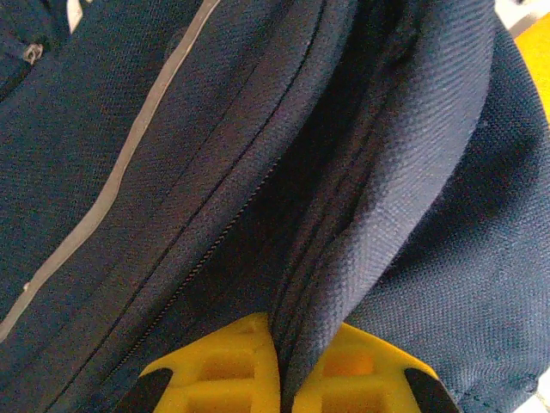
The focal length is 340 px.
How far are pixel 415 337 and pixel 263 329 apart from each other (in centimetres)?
5.2

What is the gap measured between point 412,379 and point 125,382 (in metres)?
0.091

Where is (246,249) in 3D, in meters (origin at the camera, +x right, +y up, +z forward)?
(-0.008, -0.012, 0.100)

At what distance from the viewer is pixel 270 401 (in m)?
0.055

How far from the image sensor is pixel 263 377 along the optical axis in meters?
0.062

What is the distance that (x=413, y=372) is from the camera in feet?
0.207

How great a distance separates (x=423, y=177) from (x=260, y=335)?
49 millimetres

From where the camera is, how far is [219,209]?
0.085 metres

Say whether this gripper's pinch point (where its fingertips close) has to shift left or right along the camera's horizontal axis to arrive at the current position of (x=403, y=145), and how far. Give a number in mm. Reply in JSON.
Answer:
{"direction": "right", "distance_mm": 22}

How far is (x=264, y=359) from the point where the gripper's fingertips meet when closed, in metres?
0.027

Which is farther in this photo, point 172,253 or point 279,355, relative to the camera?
point 172,253

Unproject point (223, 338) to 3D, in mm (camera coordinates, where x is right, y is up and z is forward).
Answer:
(-11, -29, 76)

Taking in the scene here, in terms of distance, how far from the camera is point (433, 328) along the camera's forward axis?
103 mm

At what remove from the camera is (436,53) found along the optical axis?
0.201 ft

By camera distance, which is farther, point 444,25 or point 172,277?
point 172,277

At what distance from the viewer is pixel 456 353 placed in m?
0.107

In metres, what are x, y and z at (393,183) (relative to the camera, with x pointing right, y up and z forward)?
(0.022, 0.005, 0.063)

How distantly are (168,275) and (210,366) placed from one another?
0.100 feet

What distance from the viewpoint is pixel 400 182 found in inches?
2.49

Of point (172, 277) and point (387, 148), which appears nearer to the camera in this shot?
point (387, 148)

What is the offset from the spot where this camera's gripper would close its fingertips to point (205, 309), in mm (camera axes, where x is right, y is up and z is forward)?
(-22, 3, 12)

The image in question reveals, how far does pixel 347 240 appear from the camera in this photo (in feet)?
0.207
